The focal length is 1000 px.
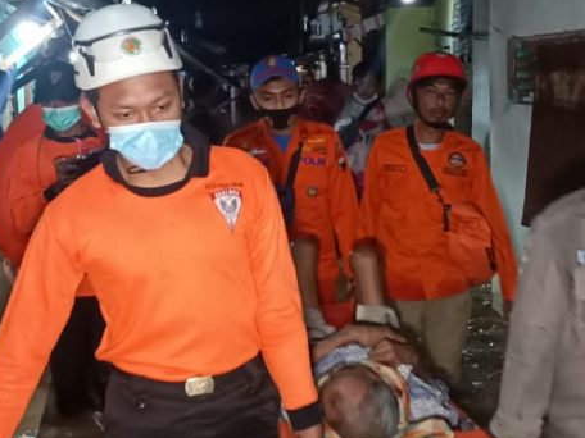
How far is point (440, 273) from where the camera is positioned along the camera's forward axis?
5760 mm

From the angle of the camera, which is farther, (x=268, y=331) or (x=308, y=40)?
(x=308, y=40)

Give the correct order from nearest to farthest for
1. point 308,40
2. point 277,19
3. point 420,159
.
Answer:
1. point 420,159
2. point 308,40
3. point 277,19

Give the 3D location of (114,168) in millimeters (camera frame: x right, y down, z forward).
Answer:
(-516, -147, 2912)

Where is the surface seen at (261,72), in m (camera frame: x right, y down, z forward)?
(-0.20, -0.94, 6.43)

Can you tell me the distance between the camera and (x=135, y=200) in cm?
287

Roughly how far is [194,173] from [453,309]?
3284mm

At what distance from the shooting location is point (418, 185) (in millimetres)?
5722

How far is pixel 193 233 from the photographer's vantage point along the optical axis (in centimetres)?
285

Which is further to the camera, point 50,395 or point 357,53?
point 357,53

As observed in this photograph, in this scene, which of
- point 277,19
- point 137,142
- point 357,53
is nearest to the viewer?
point 137,142

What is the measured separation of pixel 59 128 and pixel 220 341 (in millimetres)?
2997

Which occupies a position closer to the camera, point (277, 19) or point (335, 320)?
point (335, 320)

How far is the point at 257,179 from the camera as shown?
3027 mm

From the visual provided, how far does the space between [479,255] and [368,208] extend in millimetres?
732

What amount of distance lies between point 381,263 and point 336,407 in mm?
1186

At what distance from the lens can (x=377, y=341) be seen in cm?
530

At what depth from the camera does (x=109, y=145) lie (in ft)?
9.70

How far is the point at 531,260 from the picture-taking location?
300 cm

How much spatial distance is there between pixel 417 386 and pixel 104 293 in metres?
2.72

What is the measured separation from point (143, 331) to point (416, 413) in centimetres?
267

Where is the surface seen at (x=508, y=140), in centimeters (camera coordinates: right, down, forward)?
(185, -68, 852)

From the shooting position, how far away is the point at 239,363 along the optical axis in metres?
2.98
